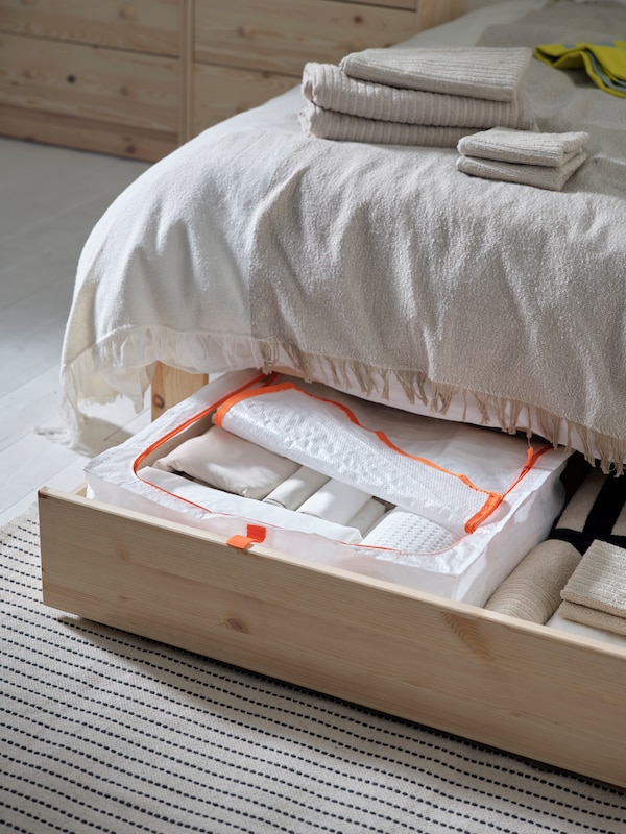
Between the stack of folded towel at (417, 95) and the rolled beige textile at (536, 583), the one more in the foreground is the rolled beige textile.
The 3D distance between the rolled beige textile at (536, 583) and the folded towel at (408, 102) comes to 0.8 m.
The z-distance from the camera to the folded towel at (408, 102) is 2.3 m.
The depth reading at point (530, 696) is 1.9 m.
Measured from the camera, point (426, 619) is 1.9 m away.
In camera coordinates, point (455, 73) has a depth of 2.3 m.
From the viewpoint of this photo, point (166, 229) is 2.2 m away.
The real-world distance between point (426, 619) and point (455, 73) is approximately 0.9 m.
